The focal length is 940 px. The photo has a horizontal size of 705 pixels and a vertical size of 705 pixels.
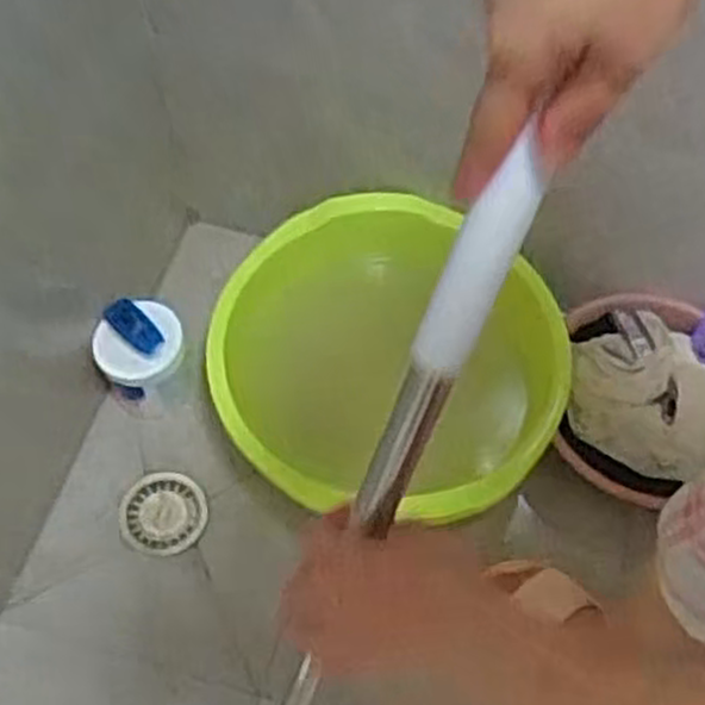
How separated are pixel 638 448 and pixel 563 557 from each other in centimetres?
17.1

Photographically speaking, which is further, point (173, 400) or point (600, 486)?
point (173, 400)

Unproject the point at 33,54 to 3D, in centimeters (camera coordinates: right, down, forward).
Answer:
(-29.5, -27.6, 88.3)

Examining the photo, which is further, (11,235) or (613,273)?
(613,273)

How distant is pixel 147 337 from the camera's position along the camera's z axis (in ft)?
3.955

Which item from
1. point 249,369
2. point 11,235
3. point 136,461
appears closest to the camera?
point 11,235

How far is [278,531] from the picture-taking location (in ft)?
3.958

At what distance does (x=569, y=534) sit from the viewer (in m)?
1.222

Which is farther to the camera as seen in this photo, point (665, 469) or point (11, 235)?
point (665, 469)

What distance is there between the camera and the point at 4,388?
1.118m

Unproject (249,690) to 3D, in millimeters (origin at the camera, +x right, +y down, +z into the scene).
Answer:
(-124, 406, 1145)

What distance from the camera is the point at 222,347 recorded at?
1.178 m

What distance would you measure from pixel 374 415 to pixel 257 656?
0.330 meters

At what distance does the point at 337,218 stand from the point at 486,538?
0.462m

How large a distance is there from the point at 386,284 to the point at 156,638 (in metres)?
0.533

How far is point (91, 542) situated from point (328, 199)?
0.539 m

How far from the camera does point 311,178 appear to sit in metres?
1.278

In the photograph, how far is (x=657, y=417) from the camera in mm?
1211

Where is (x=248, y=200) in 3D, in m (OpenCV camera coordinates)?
(-0.142, -0.207, 1.292)

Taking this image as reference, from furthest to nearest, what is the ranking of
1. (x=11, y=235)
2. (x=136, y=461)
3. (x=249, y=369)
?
(x=136, y=461) > (x=249, y=369) > (x=11, y=235)

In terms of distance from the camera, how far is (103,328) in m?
1.232

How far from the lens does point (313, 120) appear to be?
47.49 inches

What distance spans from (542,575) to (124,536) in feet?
1.746
